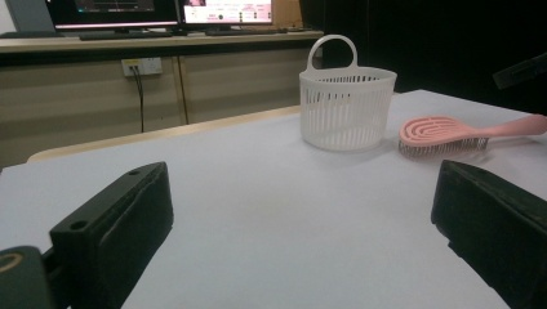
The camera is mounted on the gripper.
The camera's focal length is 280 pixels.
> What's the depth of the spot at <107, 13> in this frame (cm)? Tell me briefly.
The camera is 146 centimeters from the spot at <107, 13>.
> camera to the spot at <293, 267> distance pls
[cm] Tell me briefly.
Roughly 21 centimeters from the viewpoint.
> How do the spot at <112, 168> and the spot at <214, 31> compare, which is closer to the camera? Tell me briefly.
Should be the spot at <112, 168>.
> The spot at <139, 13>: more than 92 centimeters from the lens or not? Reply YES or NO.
YES
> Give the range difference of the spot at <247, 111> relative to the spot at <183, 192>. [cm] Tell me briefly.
Just about 140 centimeters.
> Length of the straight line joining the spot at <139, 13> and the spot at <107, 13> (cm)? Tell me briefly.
Estimated: 16 centimeters.
